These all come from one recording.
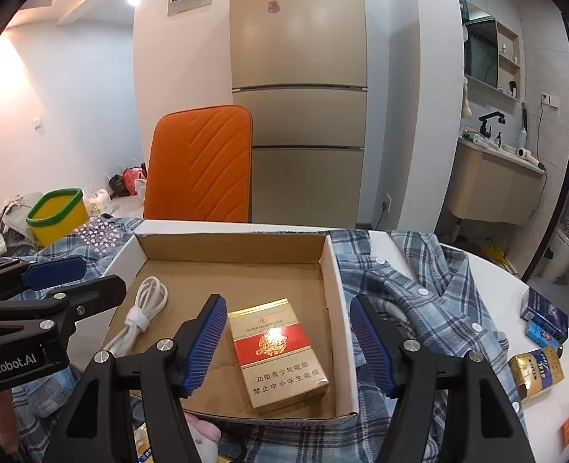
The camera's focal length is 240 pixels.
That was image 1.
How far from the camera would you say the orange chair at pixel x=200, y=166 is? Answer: About 0.534 m
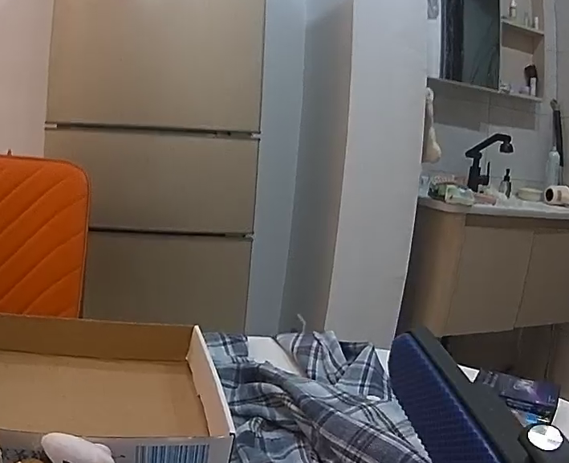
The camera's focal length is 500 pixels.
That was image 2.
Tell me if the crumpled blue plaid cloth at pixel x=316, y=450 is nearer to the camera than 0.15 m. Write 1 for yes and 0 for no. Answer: 0
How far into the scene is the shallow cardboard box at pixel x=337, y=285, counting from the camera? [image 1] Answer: About 0.188 m
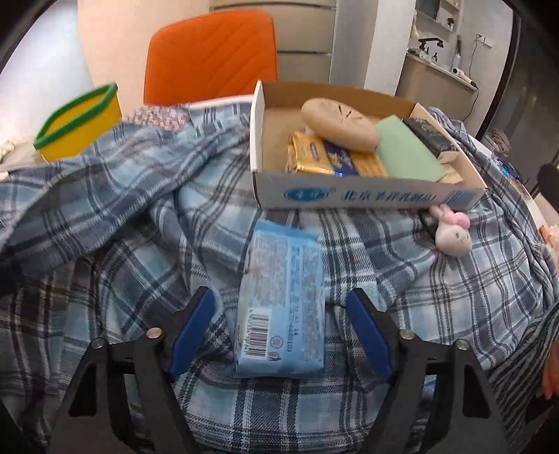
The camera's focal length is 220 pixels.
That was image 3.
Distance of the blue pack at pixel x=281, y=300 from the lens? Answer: About 0.094 m
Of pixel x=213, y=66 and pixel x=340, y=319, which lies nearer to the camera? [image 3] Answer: Pixel x=340, y=319
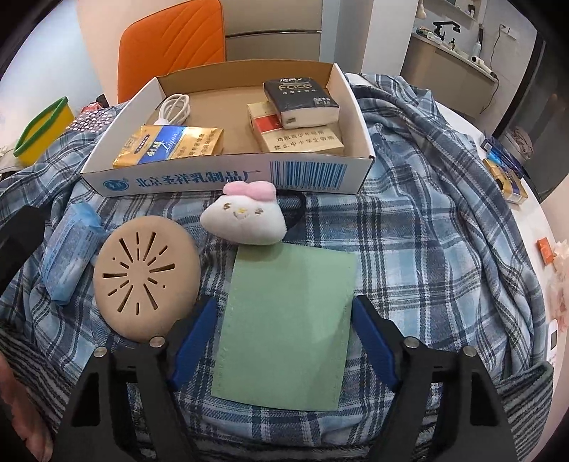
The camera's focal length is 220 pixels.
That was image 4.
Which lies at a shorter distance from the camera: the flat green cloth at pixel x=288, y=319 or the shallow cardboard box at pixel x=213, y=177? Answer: The flat green cloth
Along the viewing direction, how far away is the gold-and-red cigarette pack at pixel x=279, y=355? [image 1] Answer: About 0.154 m
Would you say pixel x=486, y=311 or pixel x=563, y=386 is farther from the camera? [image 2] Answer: Pixel x=563, y=386
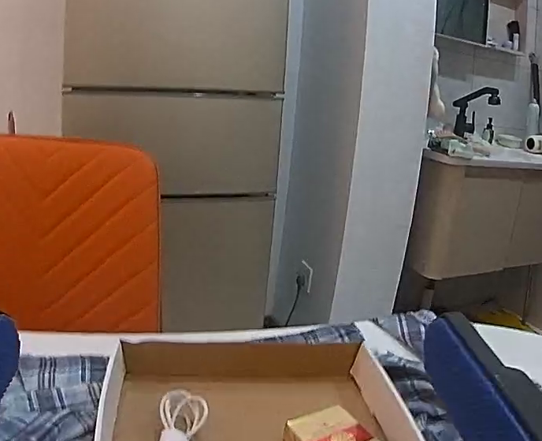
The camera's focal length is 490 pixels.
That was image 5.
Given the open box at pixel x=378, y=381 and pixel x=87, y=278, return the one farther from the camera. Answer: Pixel x=87, y=278
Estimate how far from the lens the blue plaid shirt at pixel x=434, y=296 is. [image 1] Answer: About 0.204 m
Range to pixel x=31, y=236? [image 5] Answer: About 0.654 m
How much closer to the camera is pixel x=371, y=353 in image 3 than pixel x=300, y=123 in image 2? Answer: 1.648 m
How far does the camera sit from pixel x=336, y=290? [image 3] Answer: About 0.119 m
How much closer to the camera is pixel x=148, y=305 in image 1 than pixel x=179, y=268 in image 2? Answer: 0.986 m
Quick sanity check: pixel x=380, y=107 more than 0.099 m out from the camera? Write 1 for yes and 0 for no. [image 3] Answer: 1
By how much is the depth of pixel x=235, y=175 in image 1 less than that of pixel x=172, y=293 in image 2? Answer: 0.700 m
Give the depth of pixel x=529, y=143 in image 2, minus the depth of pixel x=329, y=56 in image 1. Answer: 1.276 m
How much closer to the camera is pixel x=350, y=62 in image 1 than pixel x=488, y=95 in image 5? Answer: 1.065 m
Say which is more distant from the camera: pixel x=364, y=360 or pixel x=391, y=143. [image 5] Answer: Pixel x=391, y=143
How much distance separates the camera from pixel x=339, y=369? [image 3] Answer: About 0.102 m
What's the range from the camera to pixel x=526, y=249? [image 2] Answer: About 1.505 m
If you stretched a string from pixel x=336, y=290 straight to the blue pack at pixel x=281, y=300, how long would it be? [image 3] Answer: About 0.042 m
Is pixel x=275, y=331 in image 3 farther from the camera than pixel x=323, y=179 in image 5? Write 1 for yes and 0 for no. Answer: 0
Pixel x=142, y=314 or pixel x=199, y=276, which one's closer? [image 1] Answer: Pixel x=142, y=314
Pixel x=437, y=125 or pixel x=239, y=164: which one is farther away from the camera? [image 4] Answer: Pixel x=437, y=125
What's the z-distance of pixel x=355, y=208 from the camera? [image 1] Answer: About 1.009 m
